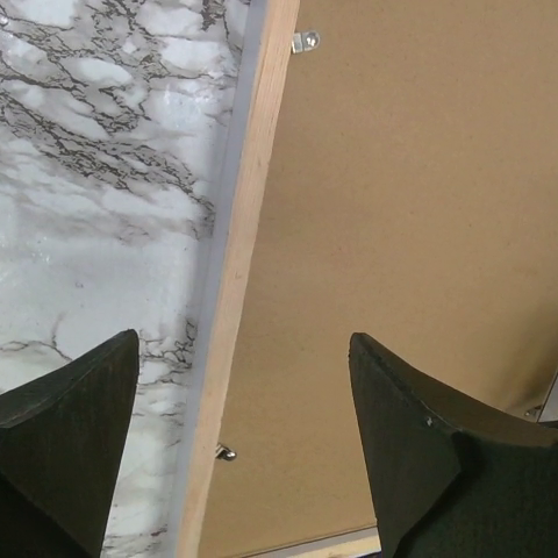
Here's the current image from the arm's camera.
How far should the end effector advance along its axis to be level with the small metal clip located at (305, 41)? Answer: 13.8cm ahead.
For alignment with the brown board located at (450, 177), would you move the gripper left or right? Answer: Confirmed: right.
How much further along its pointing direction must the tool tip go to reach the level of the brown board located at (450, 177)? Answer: The brown board located at (450, 177) is 14.2cm ahead.
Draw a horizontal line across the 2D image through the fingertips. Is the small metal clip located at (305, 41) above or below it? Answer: The small metal clip located at (305, 41) appears above the fingertips in the 2D image.
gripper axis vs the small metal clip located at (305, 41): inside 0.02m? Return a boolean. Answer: False
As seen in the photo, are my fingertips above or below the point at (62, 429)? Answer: The fingertips appear above the point at (62, 429) in the photo.
